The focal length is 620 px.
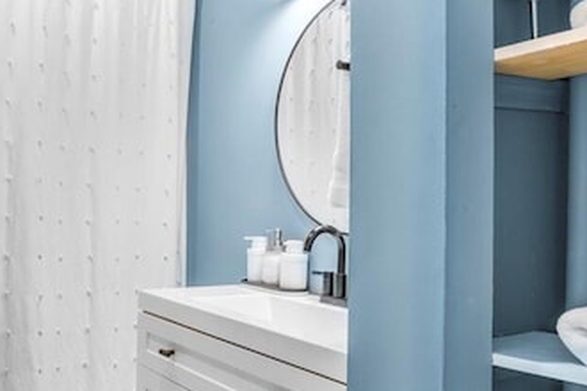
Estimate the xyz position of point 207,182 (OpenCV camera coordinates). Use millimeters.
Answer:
(-371, -55, 2612)

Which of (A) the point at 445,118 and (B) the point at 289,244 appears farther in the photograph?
(B) the point at 289,244

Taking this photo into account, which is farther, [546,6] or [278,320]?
[278,320]

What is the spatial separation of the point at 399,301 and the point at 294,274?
100cm

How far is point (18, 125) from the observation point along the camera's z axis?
7.07ft

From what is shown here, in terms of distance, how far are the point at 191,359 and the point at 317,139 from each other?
84 cm

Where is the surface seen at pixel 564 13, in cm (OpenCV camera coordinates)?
(51, -34, 127)

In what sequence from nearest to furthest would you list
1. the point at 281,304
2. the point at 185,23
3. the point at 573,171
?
the point at 573,171 < the point at 281,304 < the point at 185,23

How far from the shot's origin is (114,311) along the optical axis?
2.37 meters

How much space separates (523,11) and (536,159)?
0.27 metres

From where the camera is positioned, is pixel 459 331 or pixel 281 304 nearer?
pixel 459 331

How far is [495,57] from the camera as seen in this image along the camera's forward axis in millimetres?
1068

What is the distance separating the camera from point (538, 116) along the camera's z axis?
124 cm

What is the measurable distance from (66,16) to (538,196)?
5.94 feet

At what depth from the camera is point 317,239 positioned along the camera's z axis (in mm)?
2053

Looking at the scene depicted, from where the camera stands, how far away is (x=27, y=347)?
84.3 inches

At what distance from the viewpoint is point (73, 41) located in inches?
90.5

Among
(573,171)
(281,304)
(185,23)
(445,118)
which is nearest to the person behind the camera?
(445,118)

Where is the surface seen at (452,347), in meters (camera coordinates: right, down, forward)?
(0.24, 0.24, 0.99)

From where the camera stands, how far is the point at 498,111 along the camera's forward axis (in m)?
1.18

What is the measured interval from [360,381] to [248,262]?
114 centimetres

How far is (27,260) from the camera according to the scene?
7.07 ft

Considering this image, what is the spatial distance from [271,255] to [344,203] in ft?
1.12
